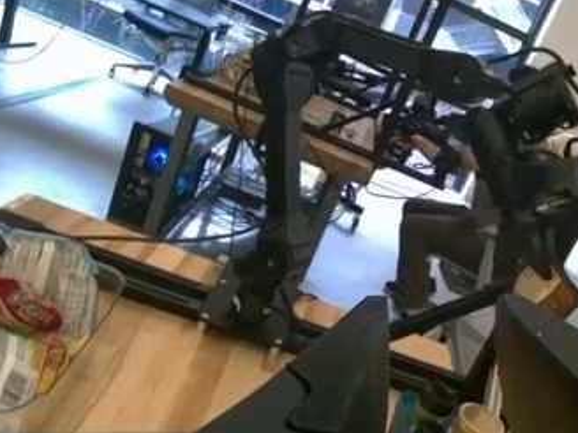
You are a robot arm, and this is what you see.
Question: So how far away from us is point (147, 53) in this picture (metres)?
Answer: around 4.95 m

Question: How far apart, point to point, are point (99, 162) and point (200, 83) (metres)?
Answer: around 1.43 m

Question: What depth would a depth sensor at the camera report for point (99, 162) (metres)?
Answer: around 3.43 m

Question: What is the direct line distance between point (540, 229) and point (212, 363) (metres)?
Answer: around 0.45 m

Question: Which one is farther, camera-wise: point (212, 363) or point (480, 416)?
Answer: point (212, 363)

